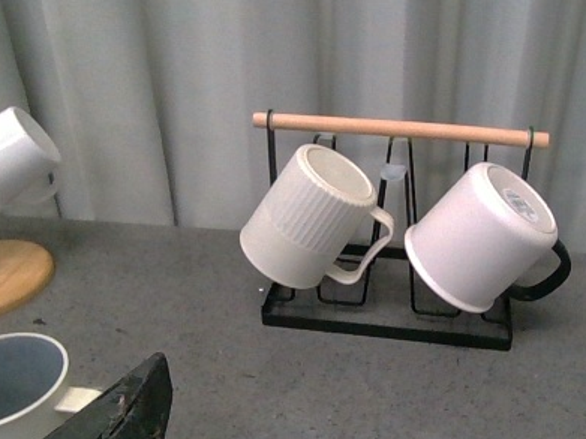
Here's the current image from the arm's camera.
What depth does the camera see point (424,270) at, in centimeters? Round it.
46cm
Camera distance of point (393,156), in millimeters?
549mm
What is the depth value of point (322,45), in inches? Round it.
24in
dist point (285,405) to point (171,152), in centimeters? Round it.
34cm
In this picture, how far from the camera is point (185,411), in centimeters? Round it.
47cm
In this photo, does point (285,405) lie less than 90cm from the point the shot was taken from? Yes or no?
yes
